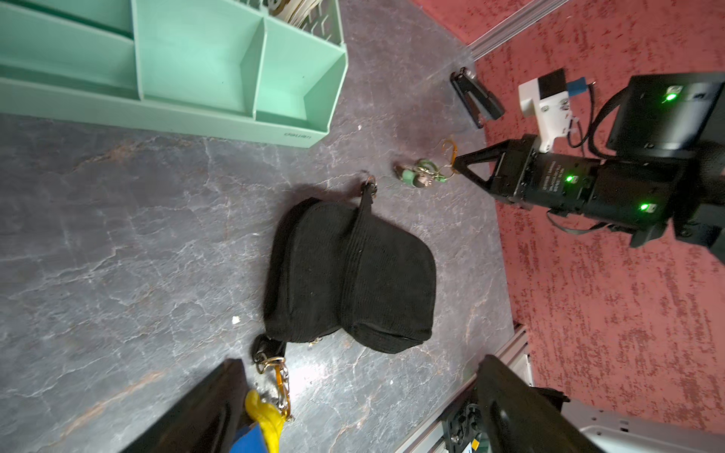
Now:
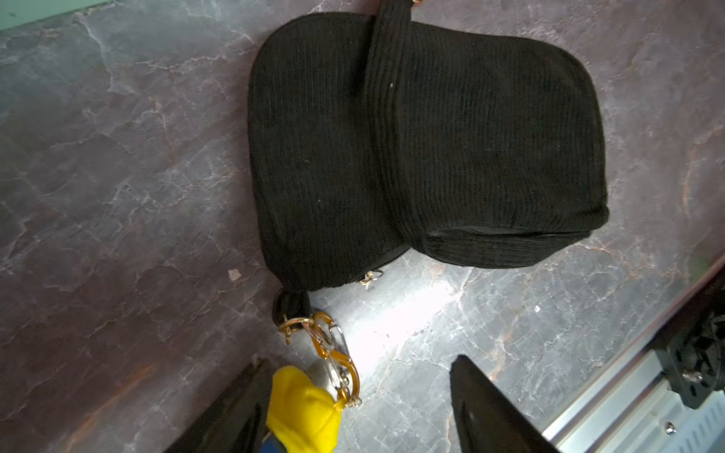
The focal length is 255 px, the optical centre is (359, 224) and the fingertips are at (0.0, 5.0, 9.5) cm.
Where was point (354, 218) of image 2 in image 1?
[320, 304]
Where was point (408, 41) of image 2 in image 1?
[368, 225]
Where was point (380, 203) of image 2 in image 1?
[333, 299]
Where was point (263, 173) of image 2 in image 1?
[292, 271]
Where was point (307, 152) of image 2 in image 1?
[311, 264]
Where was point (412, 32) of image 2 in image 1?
[370, 220]
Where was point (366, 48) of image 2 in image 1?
[351, 223]
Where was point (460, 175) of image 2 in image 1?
[373, 294]
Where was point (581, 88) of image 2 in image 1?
[430, 268]
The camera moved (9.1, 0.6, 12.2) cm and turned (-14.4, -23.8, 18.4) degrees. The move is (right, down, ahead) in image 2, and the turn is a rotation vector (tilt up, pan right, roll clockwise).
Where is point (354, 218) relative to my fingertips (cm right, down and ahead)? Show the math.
Match in image 1: (320, 304)
Lens distortion: small
With the camera's turn undone = (320, 304) rotated by (14.4, 23.8, -18.4) degrees = (443, 230)
Parallax in x = 443 − 354 = 89 px
Pixels from centre = 443 − 359 = 84 px
Depth = (focal length × move right − pixels from centre × move ahead) / parallax = (255 × 9.1 − 84 × 12.2) / 89 = (2320.5 − 1024.8) / 89 = 1295.7 / 89 = 14.6 cm
Right of the camera = (x − centre x) × depth / focal length = (354 − 359) × 14.6 / 255 = -0.3 cm
Down from the camera = (y − centre y) × depth / focal length = (218 − 224) × 14.6 / 255 = -0.3 cm
Offset = (right, down, depth) − fingertips = (-0.3, -0.3, 14.6) − (0.0, 5.0, 9.5) = (-0.3, -5.3, 5.1) cm
Between the fingers? no
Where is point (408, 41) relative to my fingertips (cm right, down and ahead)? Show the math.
Match in image 1: (368, 225)
Lens distortion: small, but non-square pixels can throw off triangulation
Depth ≈ 14.7 cm
Right of the camera ≈ 2.8 cm
Down from the camera ≈ -9.9 cm
Offset = (right, down, depth) − fingertips = (2.8, -9.9, 14.7) − (0.0, 5.0, 9.5) = (2.8, -14.9, 5.2) cm
Between the fingers? no
